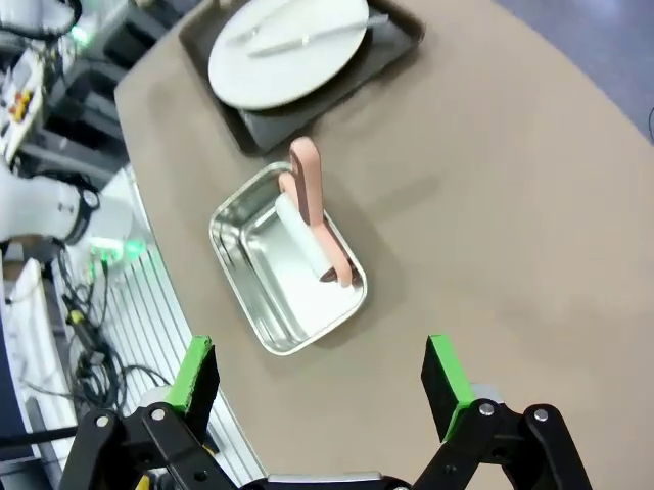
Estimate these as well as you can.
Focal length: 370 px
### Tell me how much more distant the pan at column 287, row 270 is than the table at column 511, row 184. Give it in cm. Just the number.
7.8

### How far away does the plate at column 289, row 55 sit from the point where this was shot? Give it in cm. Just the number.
47.0

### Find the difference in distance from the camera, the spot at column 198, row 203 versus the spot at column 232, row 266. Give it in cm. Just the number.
9.7

